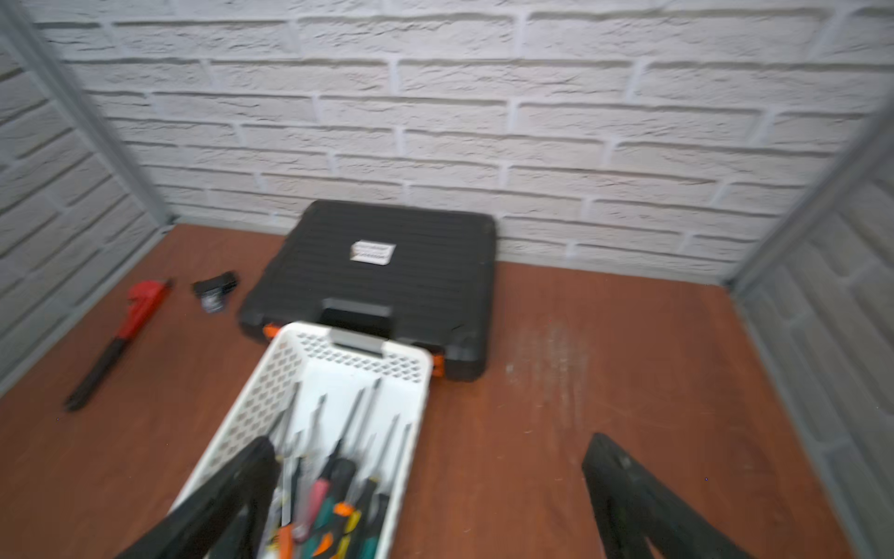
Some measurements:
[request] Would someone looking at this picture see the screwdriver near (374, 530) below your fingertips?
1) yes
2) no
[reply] 1
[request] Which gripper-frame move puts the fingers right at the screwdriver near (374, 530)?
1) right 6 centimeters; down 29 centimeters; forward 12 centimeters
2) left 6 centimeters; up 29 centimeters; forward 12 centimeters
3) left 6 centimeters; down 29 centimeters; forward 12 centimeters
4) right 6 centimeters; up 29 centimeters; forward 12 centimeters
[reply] 3
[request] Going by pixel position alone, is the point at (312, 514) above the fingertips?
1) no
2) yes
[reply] 1
